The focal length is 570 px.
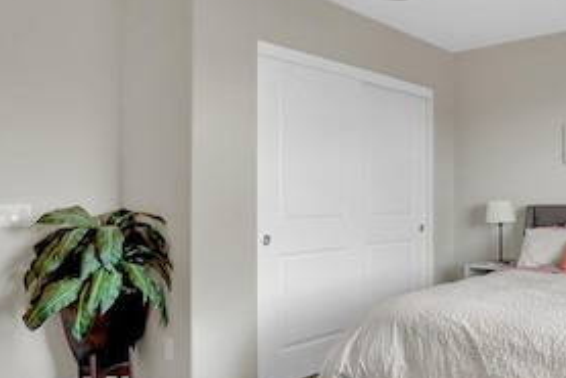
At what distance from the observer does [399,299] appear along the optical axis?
277cm

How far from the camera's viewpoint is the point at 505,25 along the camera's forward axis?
4309 mm

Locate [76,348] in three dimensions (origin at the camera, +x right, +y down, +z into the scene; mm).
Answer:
(-1066, 865, 3348)

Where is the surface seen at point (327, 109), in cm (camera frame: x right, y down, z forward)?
(35, -57, 412)

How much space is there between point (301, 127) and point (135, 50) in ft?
3.61

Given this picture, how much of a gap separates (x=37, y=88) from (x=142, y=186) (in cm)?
76

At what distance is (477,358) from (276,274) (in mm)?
1742

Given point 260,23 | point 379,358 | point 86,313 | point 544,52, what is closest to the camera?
point 379,358

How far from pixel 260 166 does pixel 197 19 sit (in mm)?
933

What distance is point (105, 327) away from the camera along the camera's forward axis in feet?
10.9

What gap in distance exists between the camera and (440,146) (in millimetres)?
5049

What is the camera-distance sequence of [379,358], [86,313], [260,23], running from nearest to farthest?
[379,358], [86,313], [260,23]

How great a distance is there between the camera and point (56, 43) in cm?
364

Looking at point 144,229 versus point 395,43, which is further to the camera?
point 395,43

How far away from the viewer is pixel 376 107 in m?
4.49

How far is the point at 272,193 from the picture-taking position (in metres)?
3.76

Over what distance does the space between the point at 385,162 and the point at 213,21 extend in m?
1.83

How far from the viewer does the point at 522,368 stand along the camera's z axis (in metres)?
2.09

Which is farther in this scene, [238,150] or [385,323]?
[238,150]

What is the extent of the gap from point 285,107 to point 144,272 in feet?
4.47

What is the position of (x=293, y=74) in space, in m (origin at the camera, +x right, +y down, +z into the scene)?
(0.10, -0.76, 3.89)

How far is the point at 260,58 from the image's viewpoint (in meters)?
3.68

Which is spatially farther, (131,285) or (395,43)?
(395,43)
